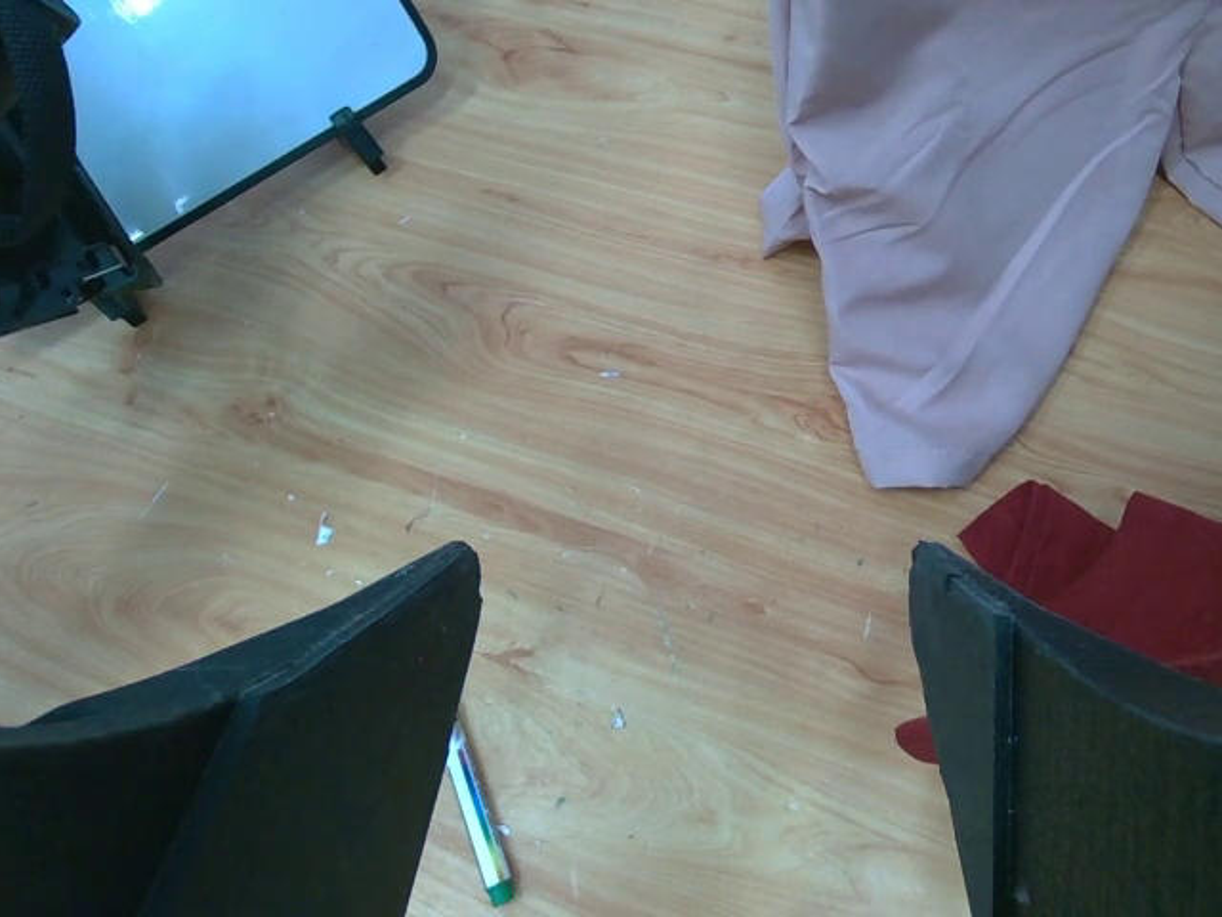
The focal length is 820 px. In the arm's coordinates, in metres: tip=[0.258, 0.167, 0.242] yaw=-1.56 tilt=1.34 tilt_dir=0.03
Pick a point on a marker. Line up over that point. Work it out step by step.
Marker: at (480, 826)
Spot straight below the gripper: (736, 739)
Gap right in the picture ≈ -0.103 m
Gap up in the picture ≈ -0.035 m
Picture right, in the arm's axes = (cos(yaw), sin(yaw)) = (cos(-1.56), sin(-1.56)) = (0.011, -1.000)
Picture up, in the arm's axes = (-sin(yaw), cos(yaw)) = (1.000, 0.011)
Move = gap right × picture right + gap up × picture up = -0.103 × (0.011, -1.000) + (-0.035) × (1.000, 0.011) = (-0.036, 0.103) m
Target = tip + move = (0.258, 0.167) + (-0.036, 0.103) = (0.222, 0.270) m
Distance to move = √((-0.036)² + 0.103²) = 0.109 m
Lined up already (within 0.02 m)? 0.109 ≥ 0.02, so no
